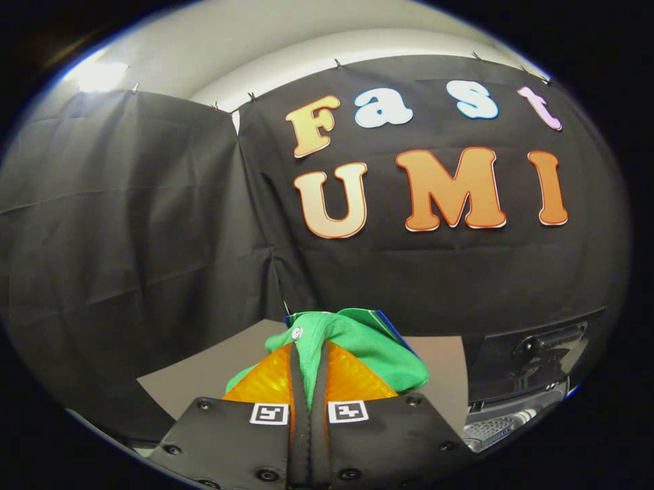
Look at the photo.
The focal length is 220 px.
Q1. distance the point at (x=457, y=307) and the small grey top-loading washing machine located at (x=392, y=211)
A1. no small grey top-loading washing machine visible

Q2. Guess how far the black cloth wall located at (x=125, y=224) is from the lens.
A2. 45.4 centimeters

